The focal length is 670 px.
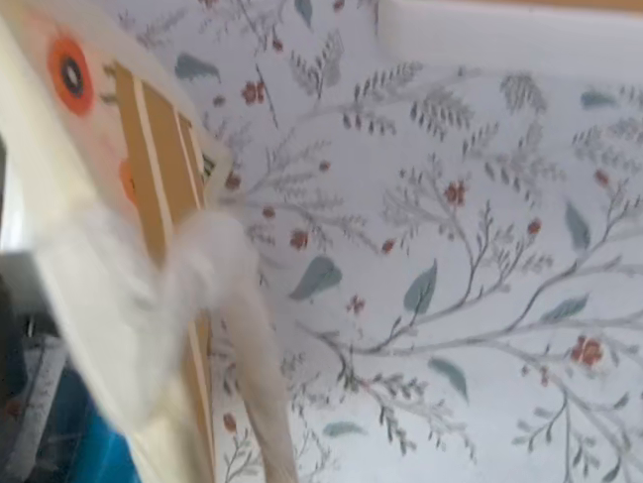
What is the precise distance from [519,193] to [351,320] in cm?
12.4

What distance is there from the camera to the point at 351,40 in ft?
1.46

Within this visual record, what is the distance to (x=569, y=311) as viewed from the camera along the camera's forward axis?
0.39 m

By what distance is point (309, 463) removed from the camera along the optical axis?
366 millimetres

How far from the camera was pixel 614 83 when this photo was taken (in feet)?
1.39

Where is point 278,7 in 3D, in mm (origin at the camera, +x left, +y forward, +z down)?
(31, 455, -154)

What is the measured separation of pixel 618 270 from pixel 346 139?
17.1 centimetres

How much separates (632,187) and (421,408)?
174mm

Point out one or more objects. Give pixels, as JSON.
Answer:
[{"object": "strap", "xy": [270, 430]}]

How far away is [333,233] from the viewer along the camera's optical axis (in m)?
0.40

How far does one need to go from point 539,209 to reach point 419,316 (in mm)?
94

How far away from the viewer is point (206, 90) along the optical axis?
0.44 metres

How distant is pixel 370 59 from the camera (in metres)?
0.44

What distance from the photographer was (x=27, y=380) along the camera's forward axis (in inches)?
11.59

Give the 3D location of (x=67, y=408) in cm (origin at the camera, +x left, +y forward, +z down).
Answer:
(11.5, 29.6, 6.9)
